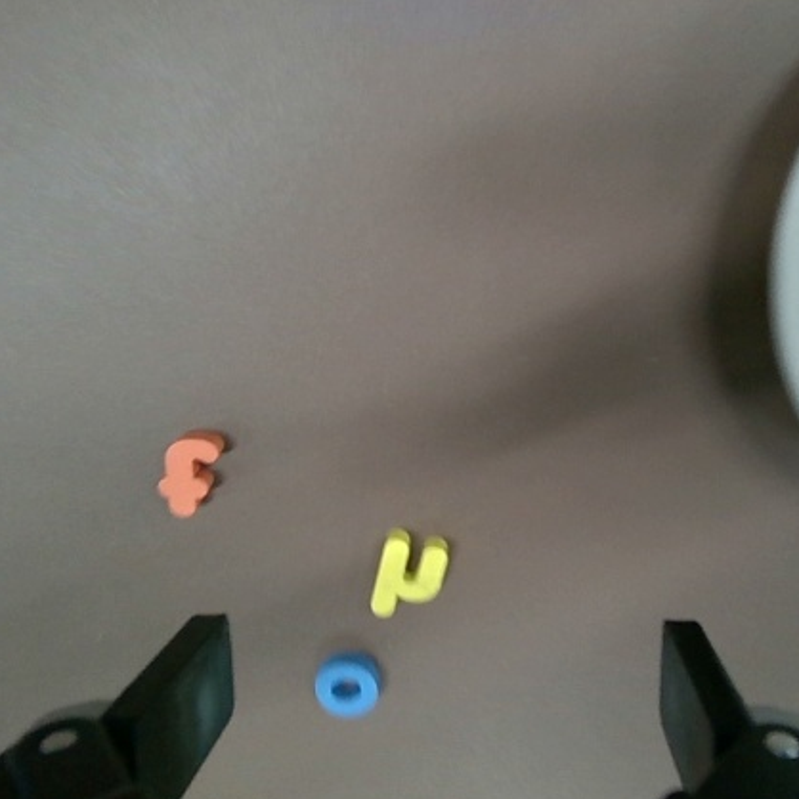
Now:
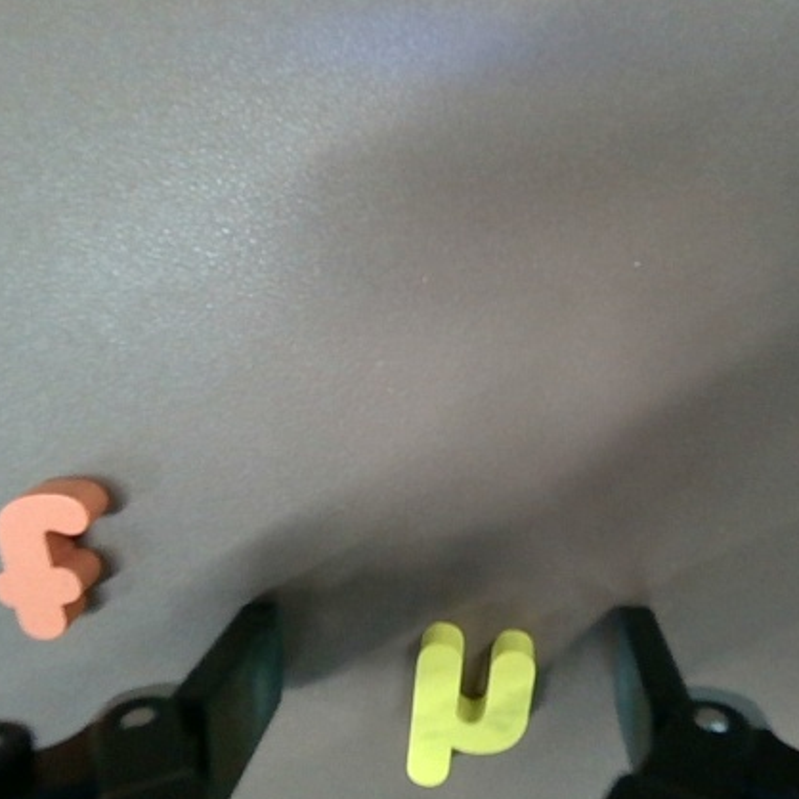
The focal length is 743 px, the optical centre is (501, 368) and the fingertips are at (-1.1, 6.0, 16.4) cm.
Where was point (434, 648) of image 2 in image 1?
[395, 541]
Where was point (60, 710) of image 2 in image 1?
[181, 555]
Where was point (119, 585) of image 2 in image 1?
[224, 490]
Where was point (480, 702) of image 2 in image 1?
[415, 573]
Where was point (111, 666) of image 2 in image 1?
[213, 532]
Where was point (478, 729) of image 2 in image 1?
[413, 588]
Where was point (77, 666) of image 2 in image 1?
[196, 531]
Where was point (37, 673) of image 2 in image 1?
[173, 534]
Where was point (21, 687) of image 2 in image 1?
[164, 541]
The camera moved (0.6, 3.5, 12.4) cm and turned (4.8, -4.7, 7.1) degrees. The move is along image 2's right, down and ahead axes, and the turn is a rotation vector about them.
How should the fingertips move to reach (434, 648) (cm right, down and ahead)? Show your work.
Match in image 1: (395, 541)
Lens distortion: small
Without the rotation = (395, 541) rotated by (-4.8, 4.7, -7.1) degrees = (481, 615)
Shift in x = 481 - 434 = 47 px
Pixels from centre = 481 - 501 = -20 px
Depth = (focal length * move right - pixels from centre * move ahead) / shift = (743 * 0.6 - (-20) * 12.4) / 47 = (445.8 - (-248)) / 47 = 693.8 / 47 = 14.8 cm
Right of the camera = (x - centre x) * depth / focal length = (434 - 501) * 14.8 / 743 = -1.3 cm
Down from the camera = (y - centre y) * depth / focal length = (648 - 368) * 14.8 / 743 = 5.6 cm
From the fingertips = (right, down, depth) - fingertips = (-1.3, 5.6, 14.8) - (-1.1, 6.0, 16.4) = (-0.2, -0.4, -1.6) cm
Between the fingers? yes
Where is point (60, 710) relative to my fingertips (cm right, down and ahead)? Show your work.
Match in image 1: (181, 555)
Lens distortion: small
Without the rotation = (181, 555) rotated by (-4.8, 4.7, -7.1) degrees = (272, 651)
Shift in x = 272 - 60 = 212 px
Pixels from centre = 272 - 501 = -229 px
Depth = (focal length * move right - pixels from centre * move ahead) / shift = (743 * 0.6 - (-229) * 12.4) / 212 = (445.8 - (-2839.6)) / 212 = 3285.4 / 212 = 15.5 cm
Right of the camera = (x - centre x) * depth / focal length = (60 - 501) * 15.5 / 743 = -9.2 cm
Down from the camera = (y - centre y) * depth / focal length = (710 - 368) * 15.5 / 743 = 7.1 cm
From the fingertips = (right, down, depth) - fingertips = (-9.2, 7.1, 15.5) - (-1.1, 6.0, 16.4) = (-8.1, 1.1, -0.9) cm
Between the fingers? no
